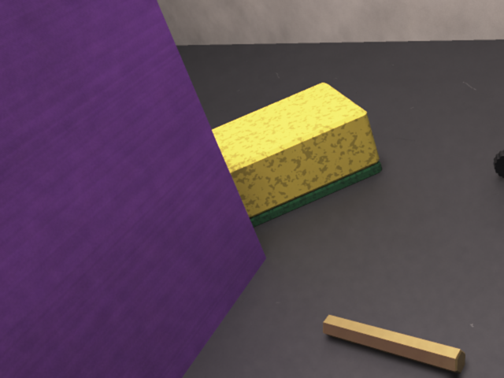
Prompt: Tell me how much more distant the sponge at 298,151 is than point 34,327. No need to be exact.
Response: by 125 mm

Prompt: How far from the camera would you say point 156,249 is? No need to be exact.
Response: It's 227 mm away.

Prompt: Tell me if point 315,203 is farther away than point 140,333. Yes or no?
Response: Yes.

